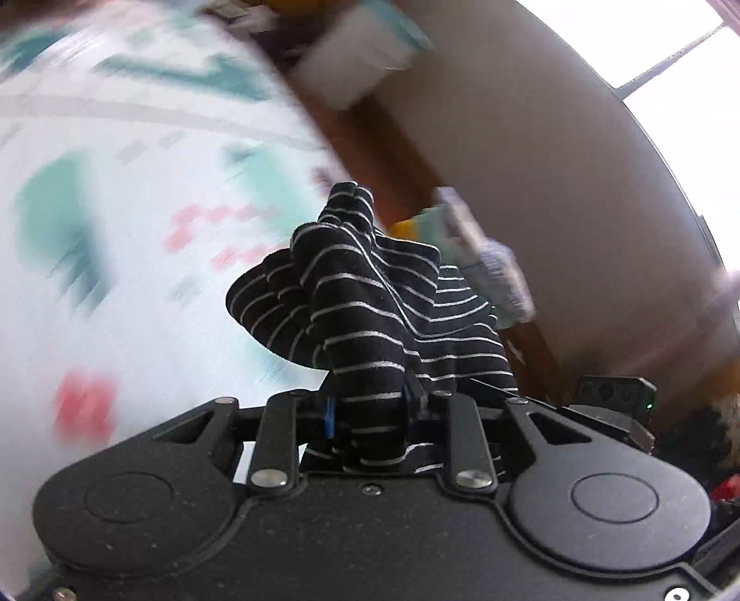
How far does the spot at pixel (577, 193) lie from the point of view of this shot?
(A) 113.4 centimeters
(B) 54.3 centimeters
(A) 113.4 centimeters
Taking the spot at pixel (226, 490) as the closer one, how much farther is the spot at pixel (291, 16)?
(A) 107.9 centimeters
(B) 54.3 centimeters
(A) 107.9 centimeters
What depth does the camera see the spot at pixel (163, 549) at?
(A) 3.7 centimeters
(B) 2.2 centimeters
(C) 10.9 centimeters
(D) 6.4 centimeters
(A) 3.7 centimeters
Say the depth of the spot at pixel (174, 413).
(A) 25.6 centimeters
(B) 41.3 centimeters
(A) 25.6 centimeters
